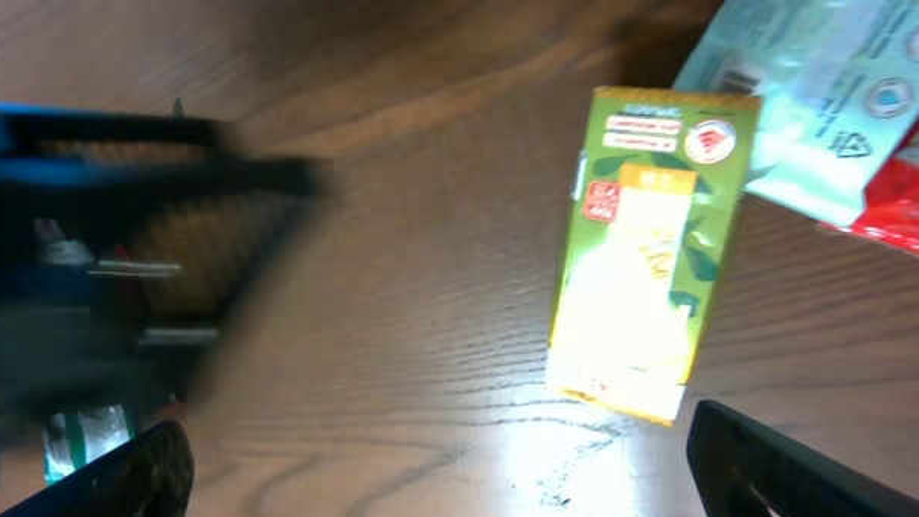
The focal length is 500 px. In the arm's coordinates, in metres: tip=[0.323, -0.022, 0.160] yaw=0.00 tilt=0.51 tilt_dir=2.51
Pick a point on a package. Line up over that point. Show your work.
Package: at (669, 138)
Where the gripper would land: (553, 314)
Gap right in the picture: about 0.041 m
Gap up in the picture: about 0.071 m
Picture right, in the arm's axes = (cos(yaw), sin(yaw)) = (cos(0.00), sin(0.00)) = (1.000, 0.000)
Picture up, in the arm's axes = (-sin(yaw), cos(yaw)) = (0.000, 1.000)
Move = gap right * picture right + gap up * picture up = 0.041 * (1.000, 0.000) + 0.071 * (0.000, 1.000) = (0.041, 0.071) m
New position = tip + move = (0.323, -0.022) + (0.041, 0.071) = (0.364, 0.049) m
Distance to move = sqrt(0.041^2 + 0.071^2) = 0.082 m
Already lined up (within 0.02 m)? 0.082 >= 0.02, so no
